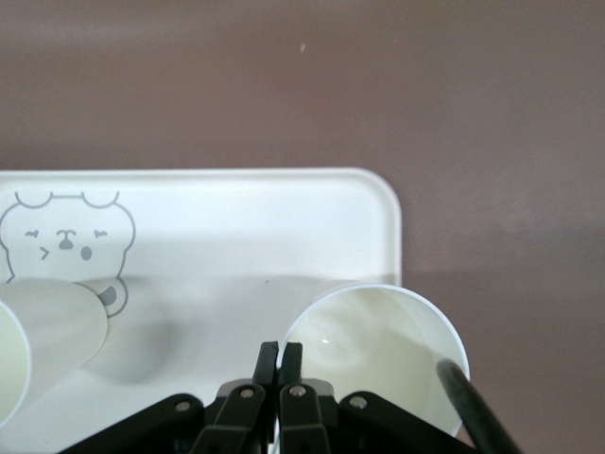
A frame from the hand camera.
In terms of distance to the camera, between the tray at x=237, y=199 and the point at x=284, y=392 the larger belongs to the tray at x=237, y=199.
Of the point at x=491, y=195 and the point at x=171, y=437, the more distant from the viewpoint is the point at x=491, y=195.
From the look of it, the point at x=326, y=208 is 250 mm from the camera.
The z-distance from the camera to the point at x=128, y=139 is 265 mm.
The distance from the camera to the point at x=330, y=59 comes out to 258 mm.
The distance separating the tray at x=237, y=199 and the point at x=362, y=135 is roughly 98 mm.
